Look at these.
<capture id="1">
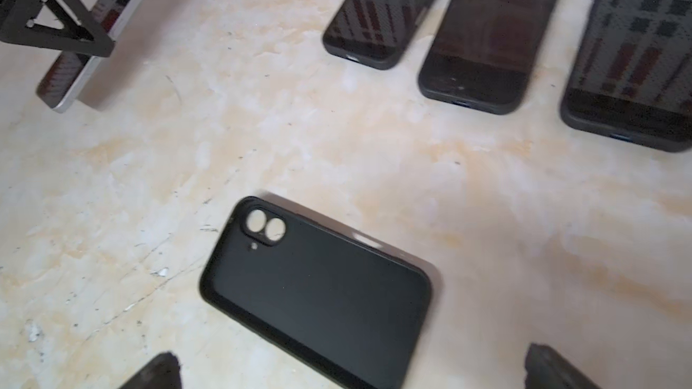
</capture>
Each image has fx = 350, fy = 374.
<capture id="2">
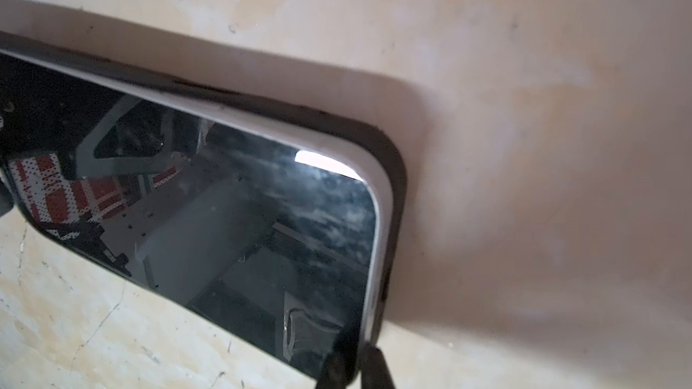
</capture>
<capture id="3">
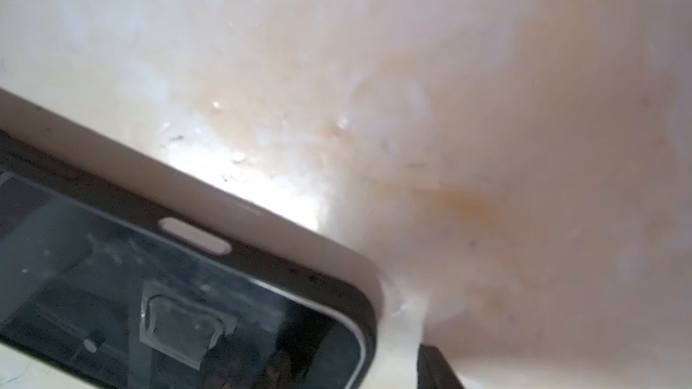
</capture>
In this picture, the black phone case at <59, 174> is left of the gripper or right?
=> left
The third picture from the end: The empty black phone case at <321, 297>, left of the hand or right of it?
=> left
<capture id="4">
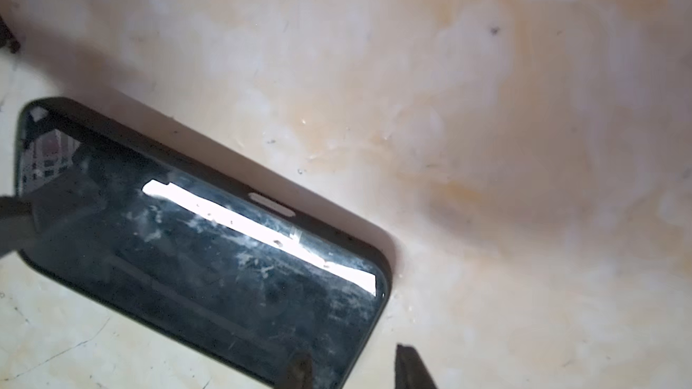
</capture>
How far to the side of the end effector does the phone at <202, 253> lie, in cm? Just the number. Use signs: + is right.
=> -5.7
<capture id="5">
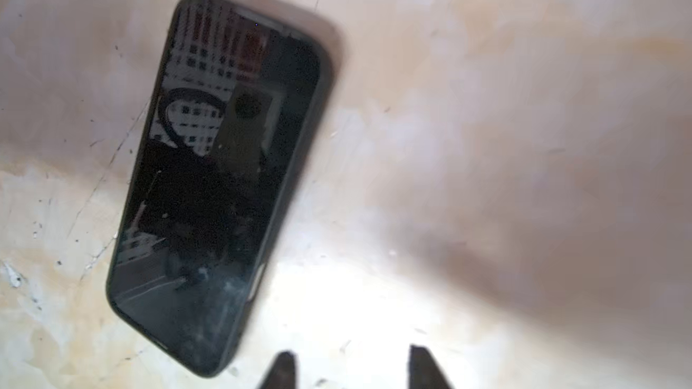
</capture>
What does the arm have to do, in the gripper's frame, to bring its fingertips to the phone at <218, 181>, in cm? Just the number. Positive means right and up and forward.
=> -5.7, 1.7, 7.5
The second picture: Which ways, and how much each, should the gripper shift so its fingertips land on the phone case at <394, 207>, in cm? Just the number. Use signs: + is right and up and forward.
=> 1.0, 4.8, 0.3
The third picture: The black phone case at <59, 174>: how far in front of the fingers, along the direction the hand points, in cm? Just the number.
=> 2.1
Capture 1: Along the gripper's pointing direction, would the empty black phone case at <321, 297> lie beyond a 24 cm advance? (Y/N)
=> N
